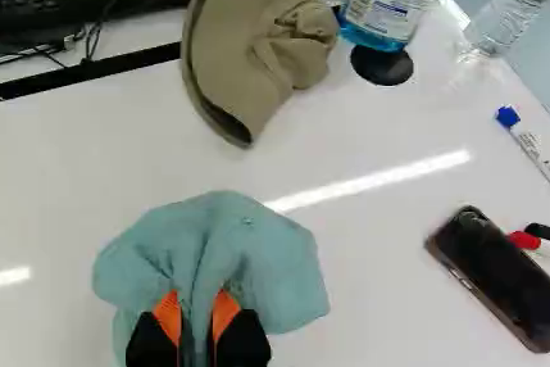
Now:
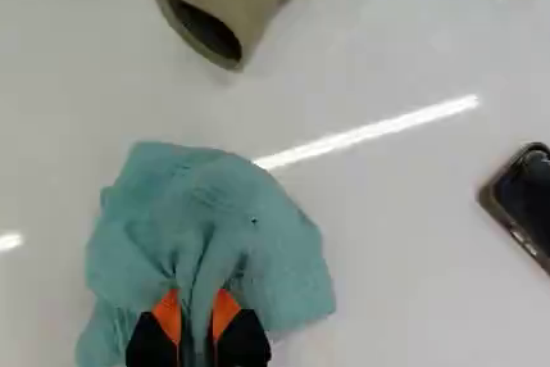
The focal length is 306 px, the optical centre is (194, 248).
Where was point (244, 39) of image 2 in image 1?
[252, 128]
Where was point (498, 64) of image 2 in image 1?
[441, 148]
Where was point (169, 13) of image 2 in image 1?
[200, 108]
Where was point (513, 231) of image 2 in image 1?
[452, 270]
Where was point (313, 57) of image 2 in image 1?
[302, 141]
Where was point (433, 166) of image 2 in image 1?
[392, 221]
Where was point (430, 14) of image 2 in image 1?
[389, 112]
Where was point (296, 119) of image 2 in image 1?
[290, 185]
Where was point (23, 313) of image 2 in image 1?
[87, 319]
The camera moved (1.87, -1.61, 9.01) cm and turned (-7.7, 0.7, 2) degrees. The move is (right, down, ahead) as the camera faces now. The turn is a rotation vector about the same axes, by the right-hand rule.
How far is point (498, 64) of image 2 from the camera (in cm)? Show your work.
Match in image 1: (441, 148)
Lens distortion: too large to triangulate
Depth by eye ≈ 28.2 cm
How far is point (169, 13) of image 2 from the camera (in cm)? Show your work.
Match in image 1: (200, 108)
Lens distortion: small
With the camera's turn undone = (200, 108) rotated by (7.7, -0.7, -2) degrees = (191, 55)
Shift in y = 55 − 13 = 42 px
Pixels from centre = 55 − 248 = -193 px
Depth = (focal length × move down − pixels from centre × move ahead) / shift = (306 × (-1.61) − (-193) × 9.01) / 42 = (-492.66 − (-1738.93)) / 42 = 1246.27 / 42 = 29.7 cm
